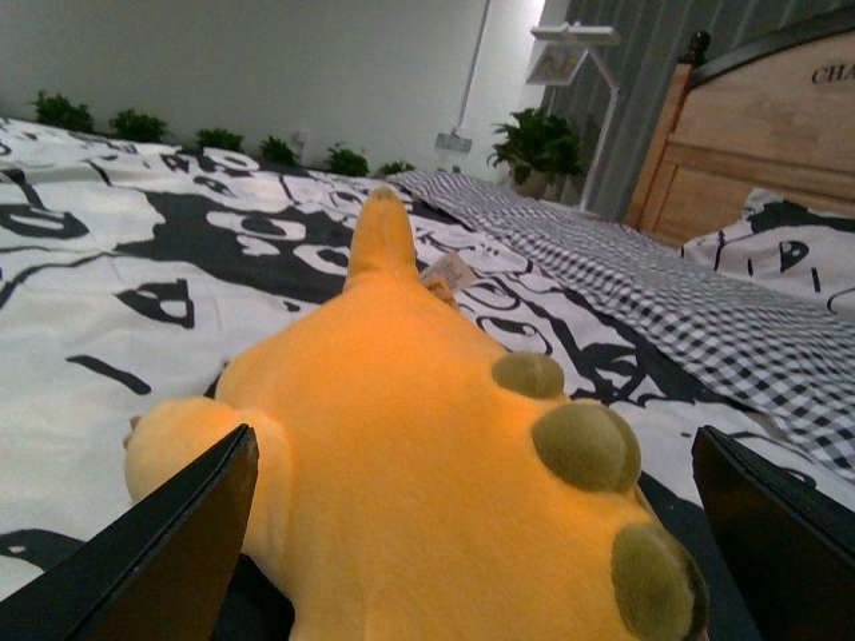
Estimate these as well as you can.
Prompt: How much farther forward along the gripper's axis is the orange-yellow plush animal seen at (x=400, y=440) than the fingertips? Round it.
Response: Approx. 3 centimeters.

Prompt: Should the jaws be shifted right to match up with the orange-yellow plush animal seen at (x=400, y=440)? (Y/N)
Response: N.

